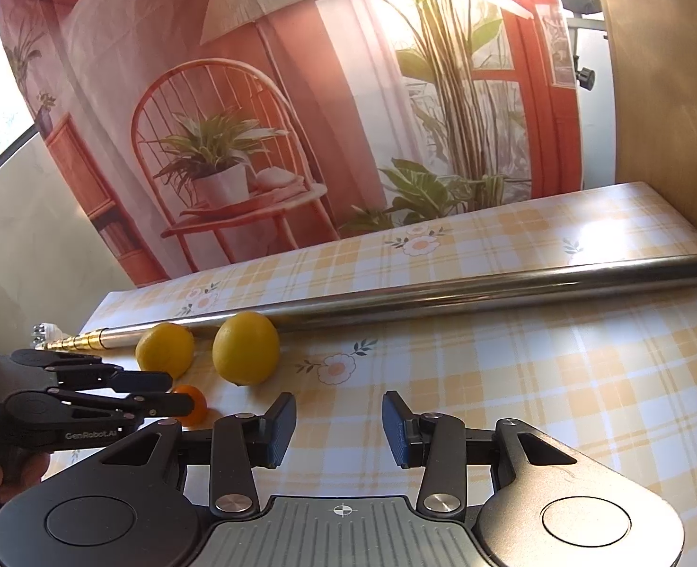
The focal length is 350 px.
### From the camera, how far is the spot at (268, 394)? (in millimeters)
268 mm, roughly.

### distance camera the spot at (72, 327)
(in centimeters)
Approximately 110.0 cm.

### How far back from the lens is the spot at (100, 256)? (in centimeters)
It's 108.5 cm away.

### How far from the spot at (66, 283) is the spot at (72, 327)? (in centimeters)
It's about 19.4 cm.

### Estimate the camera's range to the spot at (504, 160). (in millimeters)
Roughly 548 mm from the viewpoint.

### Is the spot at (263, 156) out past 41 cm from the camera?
Yes.

